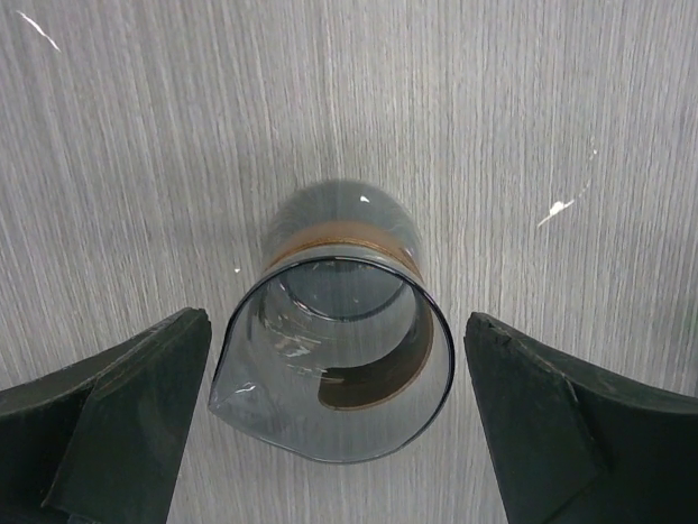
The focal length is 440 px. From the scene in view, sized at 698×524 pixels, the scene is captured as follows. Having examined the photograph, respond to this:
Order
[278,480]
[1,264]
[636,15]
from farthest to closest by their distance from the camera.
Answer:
[278,480] > [1,264] > [636,15]

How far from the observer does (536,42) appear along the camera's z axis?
226 millimetres

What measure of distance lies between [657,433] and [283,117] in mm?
218

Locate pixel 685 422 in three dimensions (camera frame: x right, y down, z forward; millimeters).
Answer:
(43, 20, 56)

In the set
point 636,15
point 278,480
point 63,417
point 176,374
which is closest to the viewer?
point 63,417

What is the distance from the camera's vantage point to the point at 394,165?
0.799 ft

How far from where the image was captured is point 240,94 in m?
0.233

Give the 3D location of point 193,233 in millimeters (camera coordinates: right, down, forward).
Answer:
(-90, -16, 255)

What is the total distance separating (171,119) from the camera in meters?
0.237

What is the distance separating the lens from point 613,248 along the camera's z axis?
0.257 metres

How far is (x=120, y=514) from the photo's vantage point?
0.089 meters

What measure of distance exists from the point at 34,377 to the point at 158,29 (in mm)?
229

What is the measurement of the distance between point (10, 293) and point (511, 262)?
303 millimetres

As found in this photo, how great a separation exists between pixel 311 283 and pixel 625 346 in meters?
0.200

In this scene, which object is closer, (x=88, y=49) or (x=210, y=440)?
(x=88, y=49)

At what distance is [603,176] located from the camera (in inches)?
9.64

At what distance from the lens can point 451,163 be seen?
0.243m

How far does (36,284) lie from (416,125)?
0.244 meters

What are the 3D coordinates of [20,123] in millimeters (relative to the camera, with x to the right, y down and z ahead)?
(-179, -75, 238)

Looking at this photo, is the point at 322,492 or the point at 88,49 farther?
the point at 322,492

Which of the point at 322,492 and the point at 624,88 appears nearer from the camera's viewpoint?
the point at 624,88

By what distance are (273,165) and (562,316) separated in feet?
0.640

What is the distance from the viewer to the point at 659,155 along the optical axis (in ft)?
0.792
